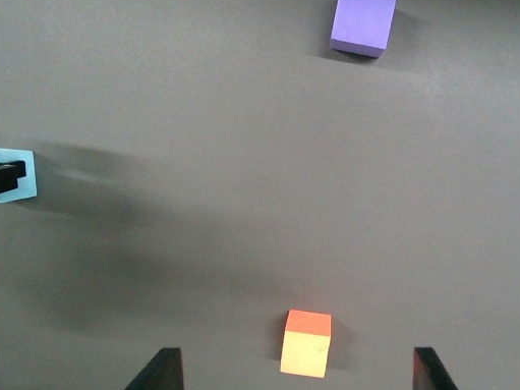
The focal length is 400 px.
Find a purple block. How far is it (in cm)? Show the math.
Pixel: (366, 6)
Edges: (336, 14), (390, 24)
Apparent size = √((390 − 336)² + (24 − 14)²) = 55 px
Real size ≈ 5.9 cm
Depth = focal length × real size / apparent size = 400 × 5.9 / 55 = 42.9 cm
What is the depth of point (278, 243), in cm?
54.4
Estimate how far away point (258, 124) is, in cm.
50.6
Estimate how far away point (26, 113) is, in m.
0.512
